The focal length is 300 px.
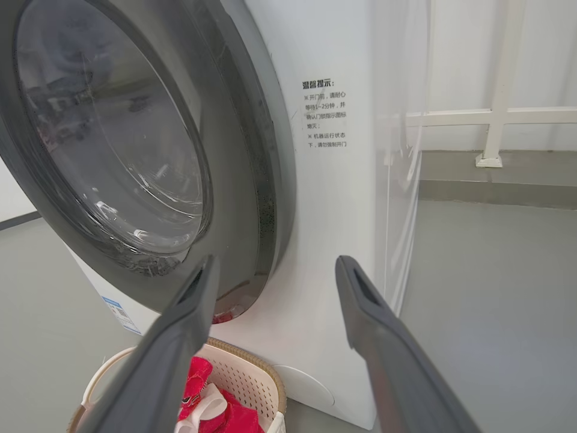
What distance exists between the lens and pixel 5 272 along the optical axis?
110.4 centimetres

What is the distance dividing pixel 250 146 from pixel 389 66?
11.5 cm

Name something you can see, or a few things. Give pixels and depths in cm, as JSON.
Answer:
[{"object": "red glint", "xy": [223, 316], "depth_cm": 35.7}]

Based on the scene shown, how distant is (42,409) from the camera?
56.1cm

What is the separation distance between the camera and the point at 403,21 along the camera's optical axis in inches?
10.12

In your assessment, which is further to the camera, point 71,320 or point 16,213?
point 16,213

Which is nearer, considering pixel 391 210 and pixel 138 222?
pixel 391 210

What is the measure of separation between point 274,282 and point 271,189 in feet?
0.49

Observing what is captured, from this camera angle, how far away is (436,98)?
1.11 meters

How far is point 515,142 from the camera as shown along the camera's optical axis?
110.9cm

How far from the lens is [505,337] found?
584mm

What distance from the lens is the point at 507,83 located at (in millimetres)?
952

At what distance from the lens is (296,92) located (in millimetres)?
227

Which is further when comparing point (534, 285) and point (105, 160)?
point (534, 285)

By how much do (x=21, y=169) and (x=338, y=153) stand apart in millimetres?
481

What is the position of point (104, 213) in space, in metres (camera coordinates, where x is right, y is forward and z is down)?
(-0.297, 0.454, -0.006)

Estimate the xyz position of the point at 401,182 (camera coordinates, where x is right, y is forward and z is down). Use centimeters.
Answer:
(12.9, 35.7, -3.9)

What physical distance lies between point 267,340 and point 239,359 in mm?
83
